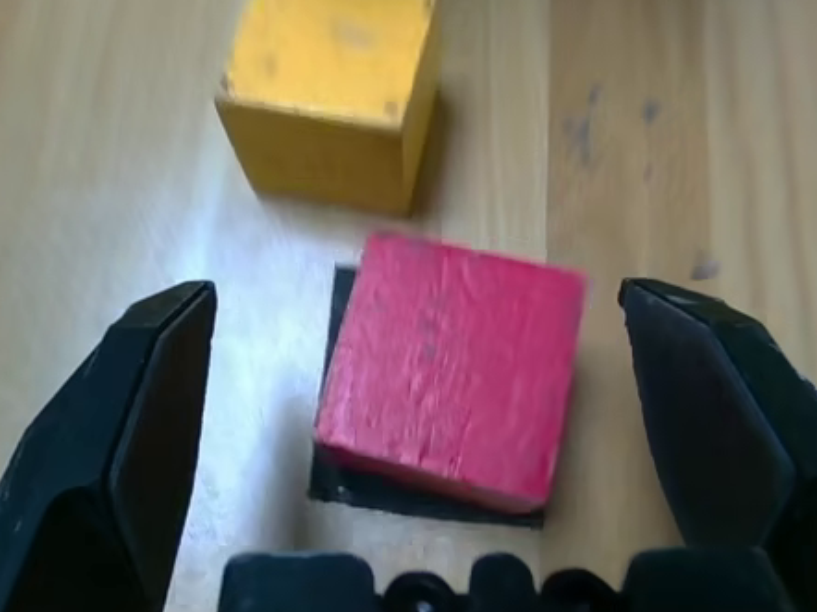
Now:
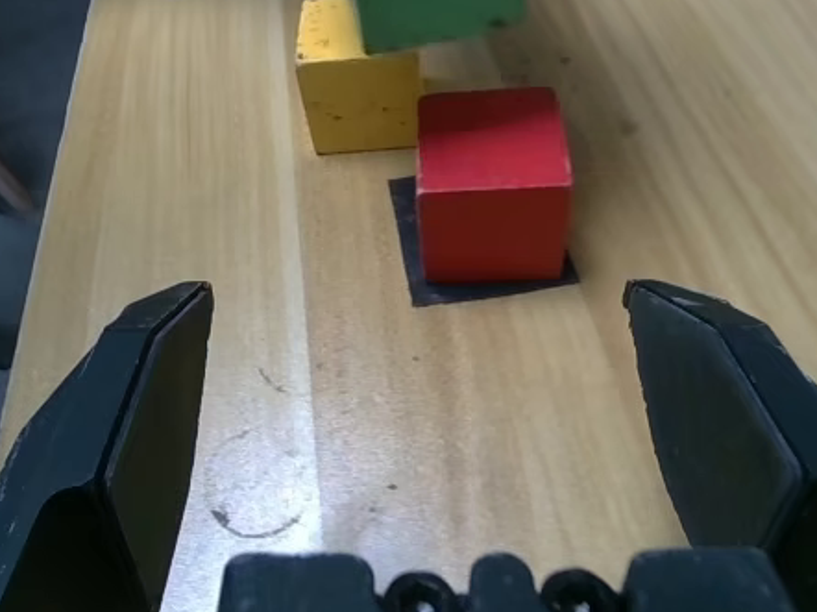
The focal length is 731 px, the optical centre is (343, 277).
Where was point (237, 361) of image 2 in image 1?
hidden
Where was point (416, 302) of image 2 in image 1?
[316, 490]
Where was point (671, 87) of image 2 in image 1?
[789, 204]
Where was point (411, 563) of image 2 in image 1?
out of view
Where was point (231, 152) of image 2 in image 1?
[142, 153]
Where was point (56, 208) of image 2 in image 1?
out of view
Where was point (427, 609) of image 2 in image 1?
on the gripper
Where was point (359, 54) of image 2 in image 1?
[314, 103]
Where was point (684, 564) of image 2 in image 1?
on the gripper
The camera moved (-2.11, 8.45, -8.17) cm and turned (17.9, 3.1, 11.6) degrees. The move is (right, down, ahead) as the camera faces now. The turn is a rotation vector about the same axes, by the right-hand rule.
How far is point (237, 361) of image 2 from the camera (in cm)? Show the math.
Same point in image 1: hidden, so can't triangulate
Depth by eye ≈ 21.1 cm
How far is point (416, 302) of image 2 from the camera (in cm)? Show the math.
Same point in image 1: (316, 490)
Lens distortion: small
With the camera's turn undone = (316, 490) rotated by (-17.9, -3.1, -11.6) degrees = (345, 778)
Parallax in y = 778 − 302 = 476 px
Pixels from centre = 778 − 277 = 501 px
Depth = (focal length × move down − pixels from centre × move ahead) ÷ parallax = (731 × 8.45 − 501 × (-8.17)) ÷ 476 = (6176.95 − (-4093.17)) ÷ 476 = 10270.12 ÷ 476 = 21.6 cm
